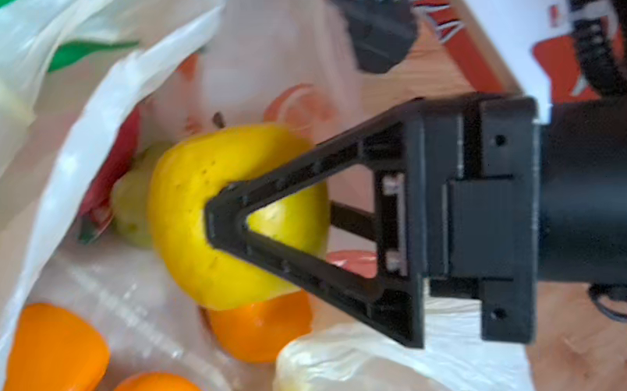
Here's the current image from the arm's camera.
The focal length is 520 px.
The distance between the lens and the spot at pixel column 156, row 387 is 26.7 cm.
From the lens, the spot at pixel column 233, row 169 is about 19.4 cm away.
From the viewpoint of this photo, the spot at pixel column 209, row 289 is 19.8 cm away.
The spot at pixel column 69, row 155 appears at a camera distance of 15.0 cm.
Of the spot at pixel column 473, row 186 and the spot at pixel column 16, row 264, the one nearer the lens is the spot at pixel column 16, row 264.
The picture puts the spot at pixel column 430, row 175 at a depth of 15.2 cm.
